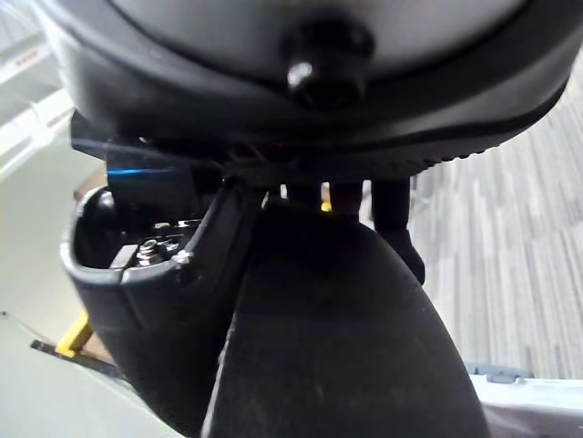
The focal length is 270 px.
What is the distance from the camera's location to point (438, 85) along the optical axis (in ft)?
0.166

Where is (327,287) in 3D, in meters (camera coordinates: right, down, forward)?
(0.007, 0.015, 0.064)

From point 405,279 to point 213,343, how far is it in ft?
0.153

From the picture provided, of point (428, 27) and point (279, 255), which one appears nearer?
point (428, 27)

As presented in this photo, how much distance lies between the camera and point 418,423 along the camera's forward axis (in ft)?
0.158

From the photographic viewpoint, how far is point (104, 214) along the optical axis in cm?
6.0

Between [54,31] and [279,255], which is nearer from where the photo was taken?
[54,31]

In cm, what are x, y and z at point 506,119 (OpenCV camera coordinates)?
(4.5, -2.3, 6.0)

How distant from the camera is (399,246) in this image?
11.5 cm

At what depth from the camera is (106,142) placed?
0.199ft

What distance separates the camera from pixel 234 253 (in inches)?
2.39

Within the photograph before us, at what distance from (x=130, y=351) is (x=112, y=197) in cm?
3.2

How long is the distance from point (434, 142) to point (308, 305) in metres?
0.046

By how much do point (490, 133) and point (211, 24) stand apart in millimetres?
61

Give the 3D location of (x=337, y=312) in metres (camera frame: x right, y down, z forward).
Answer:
(0.009, 0.019, 0.060)

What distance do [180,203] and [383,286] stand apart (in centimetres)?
5.0

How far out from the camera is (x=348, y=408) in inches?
1.89

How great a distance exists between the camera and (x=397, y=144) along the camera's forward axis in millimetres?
61

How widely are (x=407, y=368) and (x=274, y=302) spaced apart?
0.029 metres

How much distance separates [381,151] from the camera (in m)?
0.062
